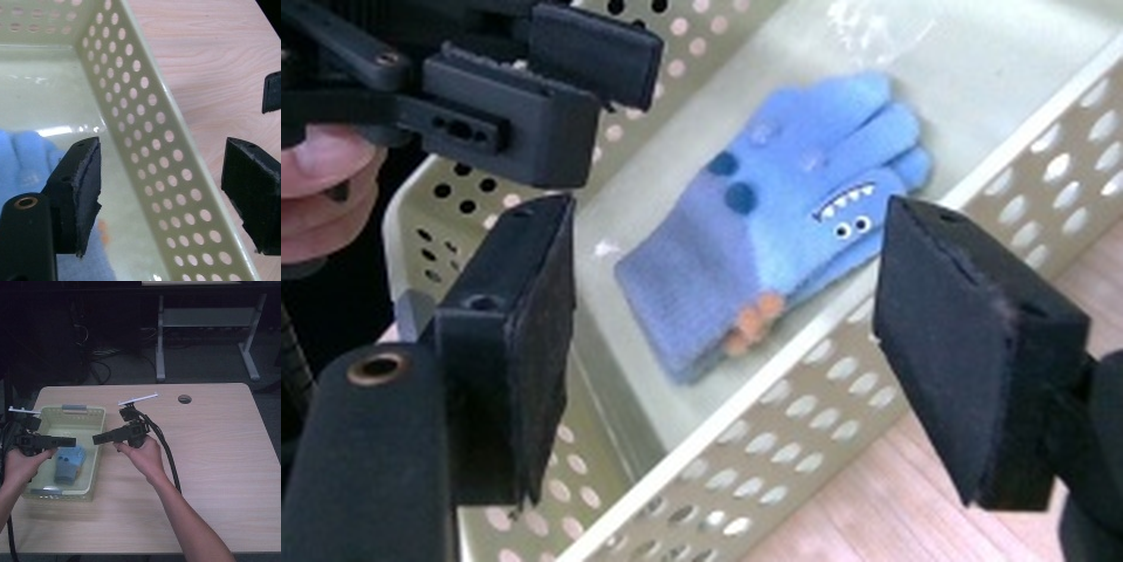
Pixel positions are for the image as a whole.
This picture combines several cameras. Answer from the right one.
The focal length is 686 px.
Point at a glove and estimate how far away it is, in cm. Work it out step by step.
Location: (782, 208)
Endpoints: (655, 355), (892, 99)
Apparent size = sqrt((892 - 655)^2 + (355 - 99)^2) = 349 px
True size ≈ 13.5 cm
Distance from the camera = focal length * true size / apparent size = 686 * 13.5 / 349 = 26.5 cm
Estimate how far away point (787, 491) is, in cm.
20.8
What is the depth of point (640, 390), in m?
0.283
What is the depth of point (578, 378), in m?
0.291
